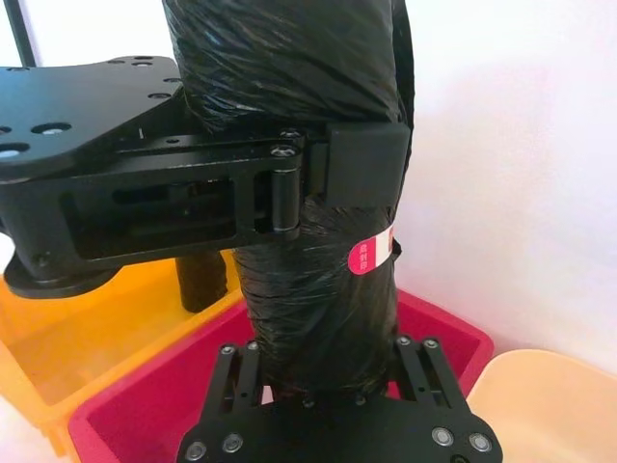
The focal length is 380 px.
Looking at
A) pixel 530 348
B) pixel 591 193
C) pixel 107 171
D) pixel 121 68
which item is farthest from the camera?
pixel 530 348

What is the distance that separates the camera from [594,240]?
0.240m

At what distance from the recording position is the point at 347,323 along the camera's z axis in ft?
0.335

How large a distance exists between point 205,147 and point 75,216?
0.095ft

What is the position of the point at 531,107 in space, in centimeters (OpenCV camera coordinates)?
(13.8, -7.8, 23.4)

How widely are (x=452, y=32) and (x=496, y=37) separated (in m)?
0.028

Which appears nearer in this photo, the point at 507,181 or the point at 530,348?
the point at 507,181

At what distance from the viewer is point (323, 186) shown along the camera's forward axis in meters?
0.078

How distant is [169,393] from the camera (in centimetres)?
26.1

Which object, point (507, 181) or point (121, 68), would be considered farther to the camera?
point (507, 181)

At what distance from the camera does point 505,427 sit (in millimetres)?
287

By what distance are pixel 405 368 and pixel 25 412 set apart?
0.770ft

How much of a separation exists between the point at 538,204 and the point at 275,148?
0.240 m

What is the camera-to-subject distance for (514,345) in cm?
30.5

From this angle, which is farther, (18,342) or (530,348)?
(18,342)

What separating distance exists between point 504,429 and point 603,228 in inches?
6.55

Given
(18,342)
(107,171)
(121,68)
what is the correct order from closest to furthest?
(107,171) < (121,68) < (18,342)

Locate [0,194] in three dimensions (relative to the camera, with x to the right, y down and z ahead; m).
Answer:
(-0.053, -0.006, 0.064)

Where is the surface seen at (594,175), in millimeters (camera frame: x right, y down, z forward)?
(171, -34, 226)

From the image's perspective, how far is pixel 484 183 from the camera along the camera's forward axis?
272 mm

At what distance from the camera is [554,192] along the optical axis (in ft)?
0.800

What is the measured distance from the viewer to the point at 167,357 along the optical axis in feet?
0.840

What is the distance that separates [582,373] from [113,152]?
312 mm
